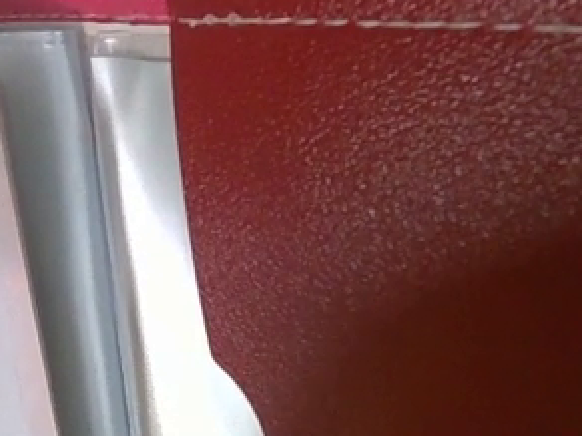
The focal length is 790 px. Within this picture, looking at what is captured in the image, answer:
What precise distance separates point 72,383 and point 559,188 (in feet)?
0.228

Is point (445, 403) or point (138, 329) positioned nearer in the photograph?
point (445, 403)

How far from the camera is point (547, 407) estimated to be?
69mm

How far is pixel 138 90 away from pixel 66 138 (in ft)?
0.040

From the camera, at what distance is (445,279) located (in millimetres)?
72

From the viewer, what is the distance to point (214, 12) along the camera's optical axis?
0.077m

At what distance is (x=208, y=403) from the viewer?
0.097 meters

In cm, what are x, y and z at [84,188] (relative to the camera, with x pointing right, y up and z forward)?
(-2.6, 0.4, 9.7)

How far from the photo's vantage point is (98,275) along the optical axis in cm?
10.2

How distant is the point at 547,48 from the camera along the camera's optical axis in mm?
61

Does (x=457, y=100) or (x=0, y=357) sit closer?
(x=457, y=100)

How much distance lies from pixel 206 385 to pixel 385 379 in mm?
27

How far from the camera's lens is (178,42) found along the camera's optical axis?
8.0 cm

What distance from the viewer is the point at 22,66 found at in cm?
9.0

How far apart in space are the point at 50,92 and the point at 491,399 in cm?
5.9

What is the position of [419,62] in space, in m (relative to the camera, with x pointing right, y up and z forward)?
(0.011, 0.013, 0.067)

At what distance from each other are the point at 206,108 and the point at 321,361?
29mm

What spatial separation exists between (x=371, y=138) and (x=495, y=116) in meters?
0.011

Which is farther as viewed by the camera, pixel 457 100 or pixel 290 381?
pixel 290 381

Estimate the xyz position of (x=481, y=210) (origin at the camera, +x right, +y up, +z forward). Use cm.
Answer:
(1.6, 0.1, 6.8)

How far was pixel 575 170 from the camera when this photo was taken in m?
0.063
